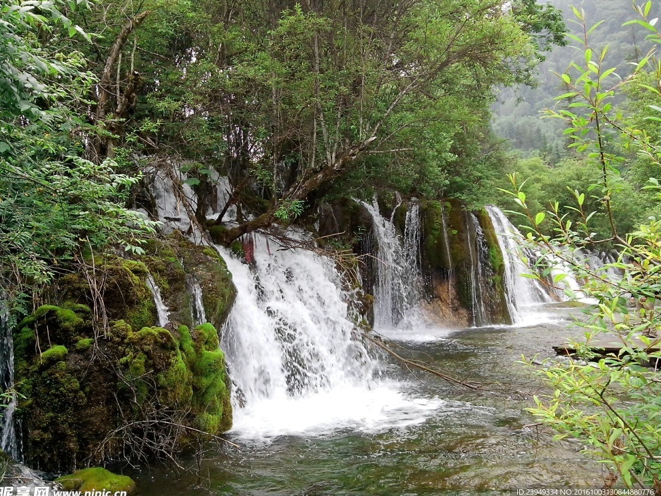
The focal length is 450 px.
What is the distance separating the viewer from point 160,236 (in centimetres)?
770

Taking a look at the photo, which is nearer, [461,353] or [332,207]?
[461,353]

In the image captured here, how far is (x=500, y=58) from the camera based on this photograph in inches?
379

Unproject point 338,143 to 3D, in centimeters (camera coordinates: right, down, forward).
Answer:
(18, -242, 1032)

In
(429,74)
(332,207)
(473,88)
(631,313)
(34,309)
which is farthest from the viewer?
(332,207)

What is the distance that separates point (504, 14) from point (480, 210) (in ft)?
25.0

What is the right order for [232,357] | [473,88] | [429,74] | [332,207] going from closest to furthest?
[232,357], [429,74], [473,88], [332,207]

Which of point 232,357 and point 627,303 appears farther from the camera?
point 232,357

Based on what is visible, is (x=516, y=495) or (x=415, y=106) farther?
(x=415, y=106)

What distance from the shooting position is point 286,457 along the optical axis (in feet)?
18.0

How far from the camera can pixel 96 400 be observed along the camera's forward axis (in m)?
5.03

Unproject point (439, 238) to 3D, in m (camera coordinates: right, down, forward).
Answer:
(3.84, -0.33, 15.71)

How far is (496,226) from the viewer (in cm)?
1822

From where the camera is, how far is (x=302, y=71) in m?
9.48

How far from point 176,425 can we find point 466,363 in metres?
6.70

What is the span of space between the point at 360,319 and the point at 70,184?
24.1ft

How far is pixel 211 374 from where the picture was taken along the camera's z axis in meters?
6.09

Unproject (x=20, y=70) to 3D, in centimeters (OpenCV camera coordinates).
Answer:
(-228, -131, 326)

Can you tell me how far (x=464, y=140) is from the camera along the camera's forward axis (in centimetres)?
1695

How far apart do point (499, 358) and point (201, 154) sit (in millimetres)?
8076

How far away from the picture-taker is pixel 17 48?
2.71 metres

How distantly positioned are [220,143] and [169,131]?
1093mm

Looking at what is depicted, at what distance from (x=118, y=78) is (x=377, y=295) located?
31.6ft
